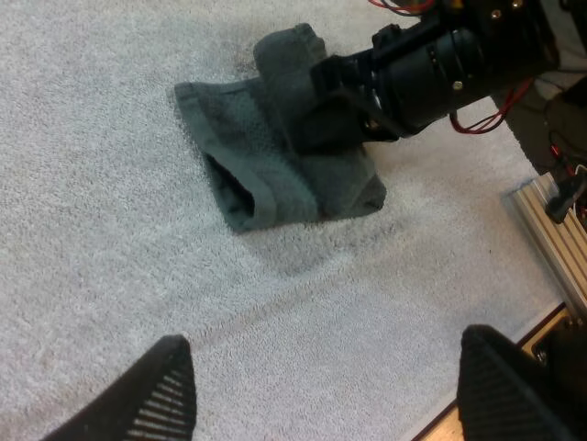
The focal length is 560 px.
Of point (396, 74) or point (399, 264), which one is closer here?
point (396, 74)

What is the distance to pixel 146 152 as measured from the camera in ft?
1.303

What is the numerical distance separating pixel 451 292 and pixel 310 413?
0.187 metres

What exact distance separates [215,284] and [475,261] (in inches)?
10.71

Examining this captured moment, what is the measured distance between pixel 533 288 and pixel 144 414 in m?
0.551

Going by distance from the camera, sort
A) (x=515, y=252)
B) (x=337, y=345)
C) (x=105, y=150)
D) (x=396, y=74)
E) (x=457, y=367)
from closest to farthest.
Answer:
1. (x=396, y=74)
2. (x=105, y=150)
3. (x=337, y=345)
4. (x=457, y=367)
5. (x=515, y=252)

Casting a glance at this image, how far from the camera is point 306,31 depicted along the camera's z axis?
0.452 m

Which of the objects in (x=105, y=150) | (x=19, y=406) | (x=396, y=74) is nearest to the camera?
(x=19, y=406)

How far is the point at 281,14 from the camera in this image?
0.528m

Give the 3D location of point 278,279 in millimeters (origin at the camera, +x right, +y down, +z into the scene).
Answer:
(-20, 37, 414)

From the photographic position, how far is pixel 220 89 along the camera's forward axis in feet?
1.477

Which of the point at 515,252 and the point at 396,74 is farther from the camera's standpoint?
the point at 515,252

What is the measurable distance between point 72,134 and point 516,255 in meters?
0.429

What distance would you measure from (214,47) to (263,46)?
0.057 metres

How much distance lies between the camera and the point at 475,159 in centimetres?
60.1

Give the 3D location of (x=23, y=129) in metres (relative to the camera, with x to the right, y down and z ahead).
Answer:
(-0.179, -0.064, 0.358)

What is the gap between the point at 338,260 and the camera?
45.1cm

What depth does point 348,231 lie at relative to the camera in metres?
0.467

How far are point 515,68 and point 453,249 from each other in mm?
238

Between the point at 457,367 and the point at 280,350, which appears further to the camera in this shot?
the point at 457,367

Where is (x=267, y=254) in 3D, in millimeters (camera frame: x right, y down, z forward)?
(-28, 18, 417)

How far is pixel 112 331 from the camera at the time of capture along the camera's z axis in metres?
0.339

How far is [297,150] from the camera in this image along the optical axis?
1.420 feet
